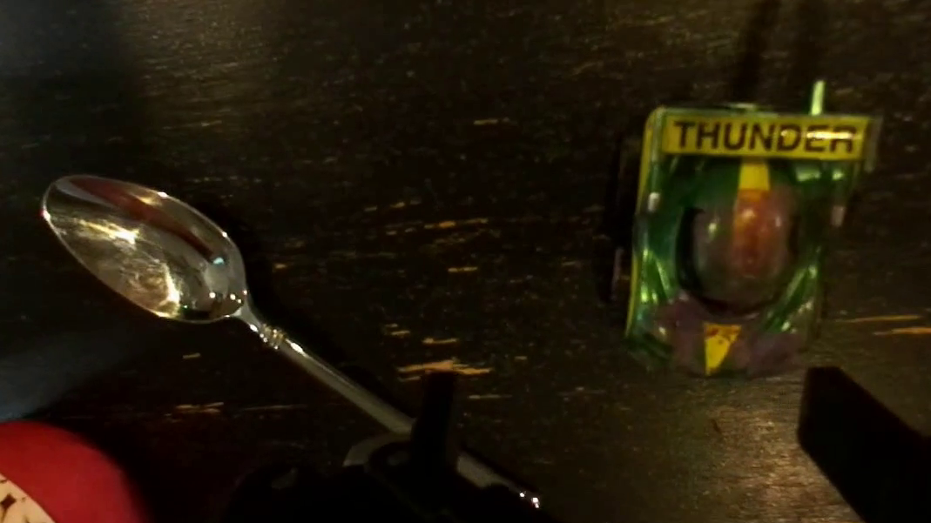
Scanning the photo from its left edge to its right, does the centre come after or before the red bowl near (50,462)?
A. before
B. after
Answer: B. after
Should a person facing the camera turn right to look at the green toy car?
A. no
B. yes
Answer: A. no
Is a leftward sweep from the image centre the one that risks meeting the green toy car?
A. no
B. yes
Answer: A. no
